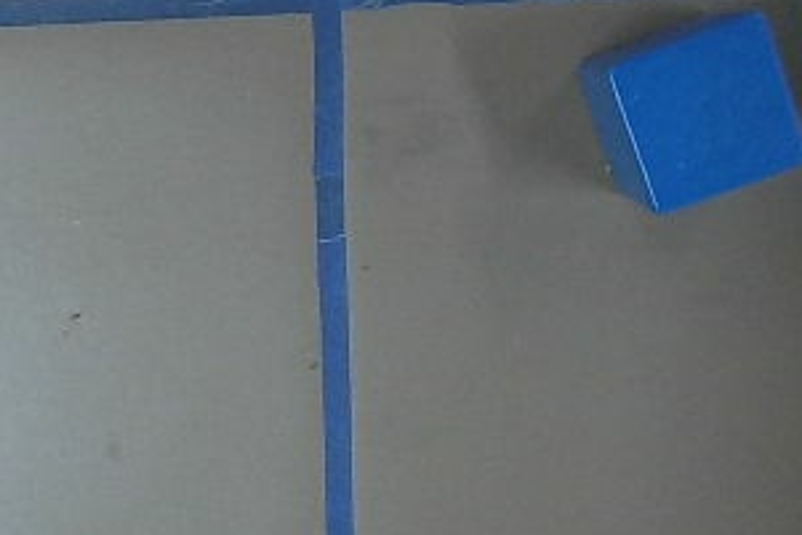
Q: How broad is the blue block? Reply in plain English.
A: Roughly 57 mm.
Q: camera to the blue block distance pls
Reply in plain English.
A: Somewhere near 374 mm.
